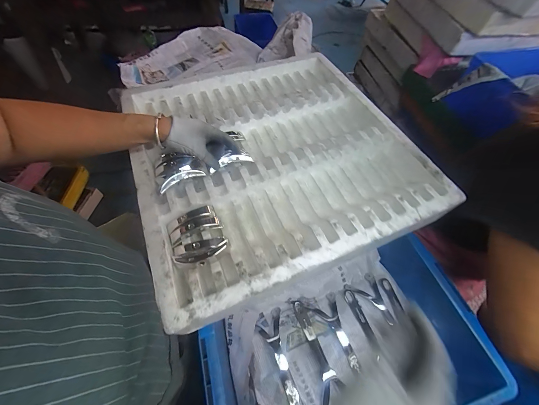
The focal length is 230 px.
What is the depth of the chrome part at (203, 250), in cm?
37.0
